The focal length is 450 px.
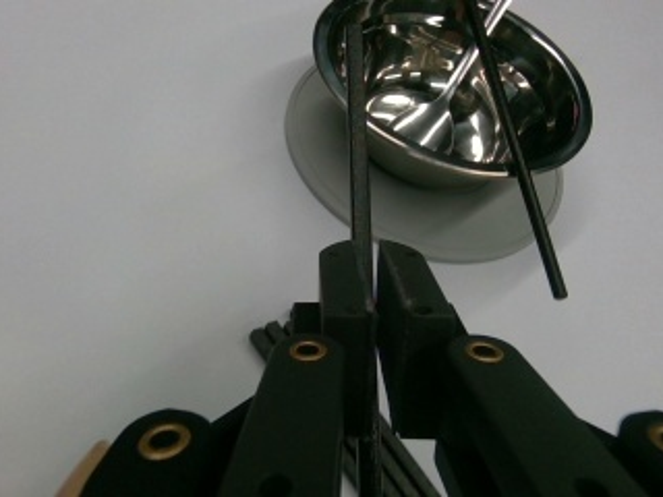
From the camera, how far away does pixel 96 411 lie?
0.156 meters

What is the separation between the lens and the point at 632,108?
0.315 meters

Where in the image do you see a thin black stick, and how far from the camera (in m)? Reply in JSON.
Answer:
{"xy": [359, 156], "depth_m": 0.117}

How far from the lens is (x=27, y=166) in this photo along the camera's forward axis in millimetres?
202

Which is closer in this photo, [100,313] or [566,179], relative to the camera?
[100,313]

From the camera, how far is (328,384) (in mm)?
64

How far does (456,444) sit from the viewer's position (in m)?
0.071

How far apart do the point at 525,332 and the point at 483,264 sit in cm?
3.7

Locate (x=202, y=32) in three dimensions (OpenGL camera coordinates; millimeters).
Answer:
(-79, 133, -273)

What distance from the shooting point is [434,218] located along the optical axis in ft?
0.732

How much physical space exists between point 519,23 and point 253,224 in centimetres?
18.3

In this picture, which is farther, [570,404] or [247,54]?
[247,54]

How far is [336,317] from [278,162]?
164 mm

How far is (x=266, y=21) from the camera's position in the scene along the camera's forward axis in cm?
29.0

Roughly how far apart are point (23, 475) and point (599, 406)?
22.1cm

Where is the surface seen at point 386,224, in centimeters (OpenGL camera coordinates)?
(2.6, 1.1, -21.7)

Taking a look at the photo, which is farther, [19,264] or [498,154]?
[498,154]

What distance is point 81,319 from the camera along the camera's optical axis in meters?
0.171
